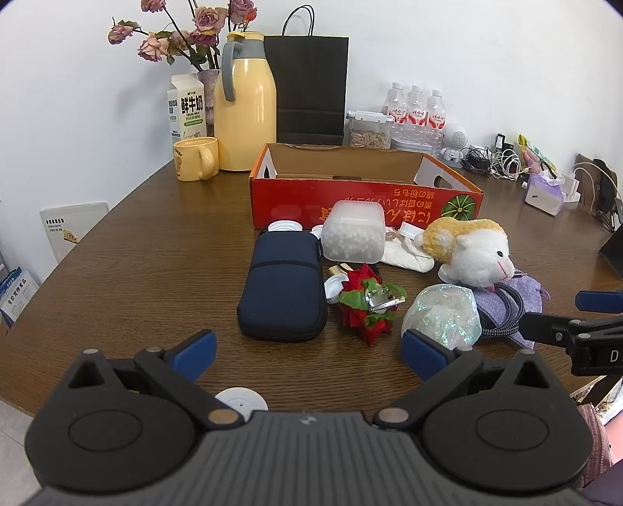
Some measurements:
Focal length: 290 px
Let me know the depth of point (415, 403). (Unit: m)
It's 0.064 m away.
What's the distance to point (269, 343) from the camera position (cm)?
Its depth is about 22.4 cm.
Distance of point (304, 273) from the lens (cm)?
It's about 25.5 cm away.
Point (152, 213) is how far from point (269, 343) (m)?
Around 0.329 m.
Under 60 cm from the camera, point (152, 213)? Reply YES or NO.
YES
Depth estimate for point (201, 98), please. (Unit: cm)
About 58.2 cm.
